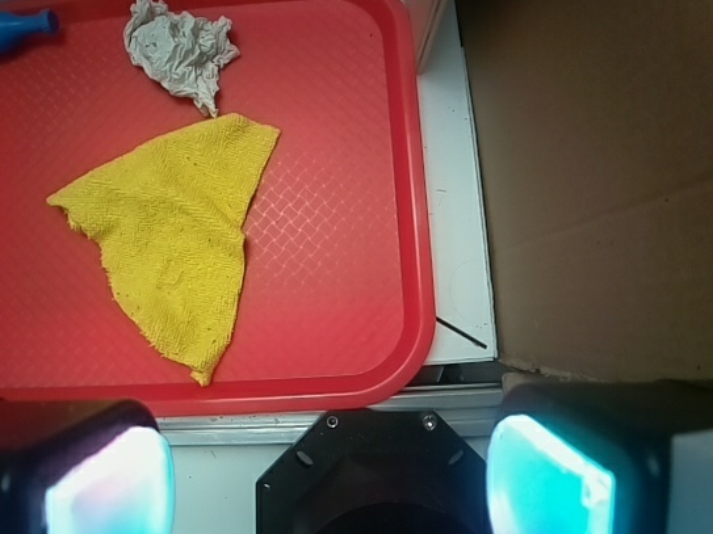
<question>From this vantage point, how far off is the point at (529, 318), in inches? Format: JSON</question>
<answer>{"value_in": 10.4}</answer>
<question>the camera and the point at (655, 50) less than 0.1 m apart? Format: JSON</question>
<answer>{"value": false}</answer>
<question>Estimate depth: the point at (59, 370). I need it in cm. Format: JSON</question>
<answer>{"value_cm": 27.5}</answer>
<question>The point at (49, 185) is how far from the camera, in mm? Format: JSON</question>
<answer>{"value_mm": 282}</answer>
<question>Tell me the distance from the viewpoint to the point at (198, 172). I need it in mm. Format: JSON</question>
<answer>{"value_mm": 283}</answer>
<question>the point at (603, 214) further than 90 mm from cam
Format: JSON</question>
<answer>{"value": true}</answer>
